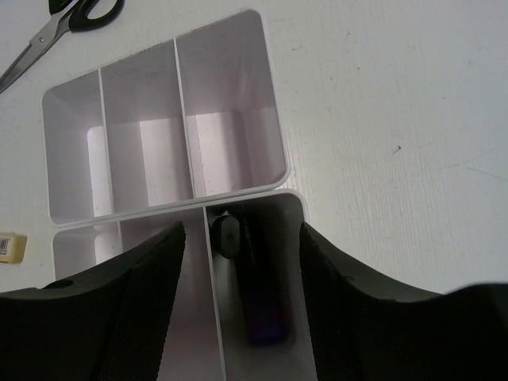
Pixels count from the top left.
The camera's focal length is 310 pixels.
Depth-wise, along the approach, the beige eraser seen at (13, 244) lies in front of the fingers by 4.3 cm.
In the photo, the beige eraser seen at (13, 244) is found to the left of the gripper.
